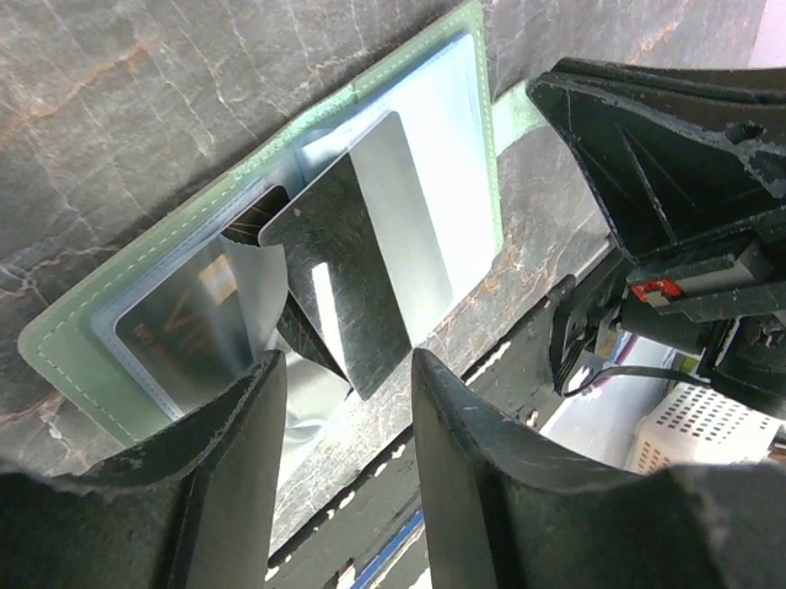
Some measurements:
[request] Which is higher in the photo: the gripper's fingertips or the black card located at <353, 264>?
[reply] The black card located at <353, 264>
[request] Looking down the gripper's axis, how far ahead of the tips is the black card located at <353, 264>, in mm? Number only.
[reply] 29
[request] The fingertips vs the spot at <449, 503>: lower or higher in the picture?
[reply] Higher
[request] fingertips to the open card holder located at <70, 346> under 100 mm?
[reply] Yes
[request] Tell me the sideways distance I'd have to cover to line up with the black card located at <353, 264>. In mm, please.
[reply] 2 right
